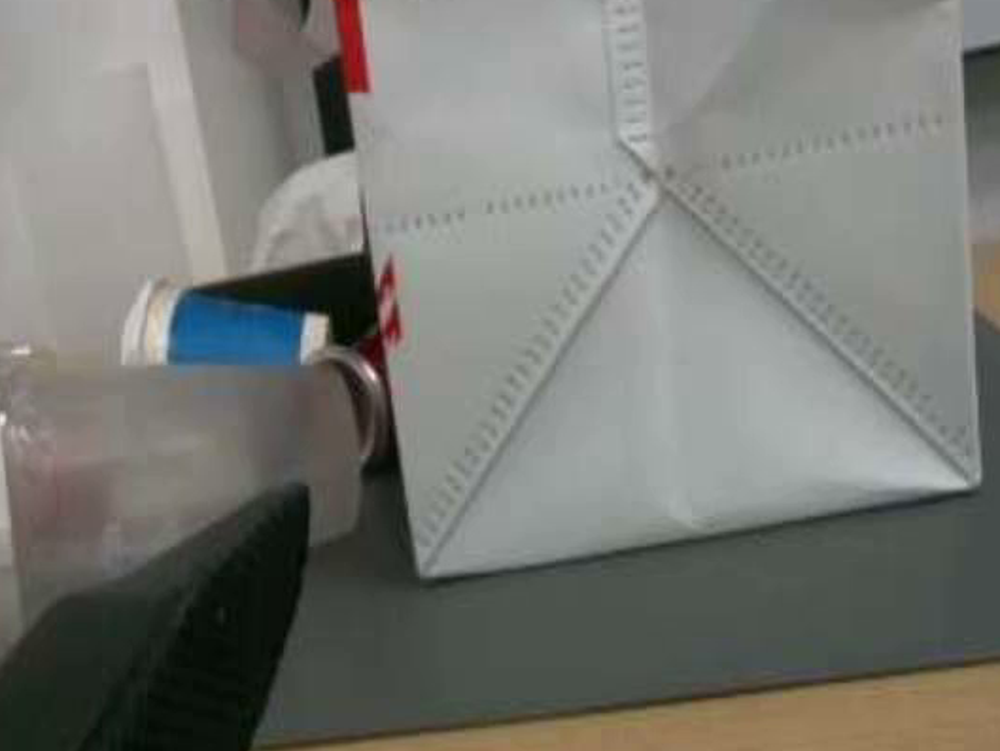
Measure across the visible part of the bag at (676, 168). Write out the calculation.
True size: about 18.9 cm
Edge pixels: (364, 183), (964, 155)
Apparent size = sqrt((964 - 364)^2 + (183 - 155)^2) = 601 px
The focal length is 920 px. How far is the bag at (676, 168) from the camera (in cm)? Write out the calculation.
Depth = focal length * true size / apparent size = 920 * 18.9 / 601 = 28.9 cm
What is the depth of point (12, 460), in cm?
29.4
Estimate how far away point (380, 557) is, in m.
0.348
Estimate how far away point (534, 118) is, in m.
0.294
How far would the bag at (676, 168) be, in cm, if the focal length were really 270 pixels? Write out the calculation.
Depth = focal length * true size / apparent size = 270 * 18.9 / 601 = 8.5 cm
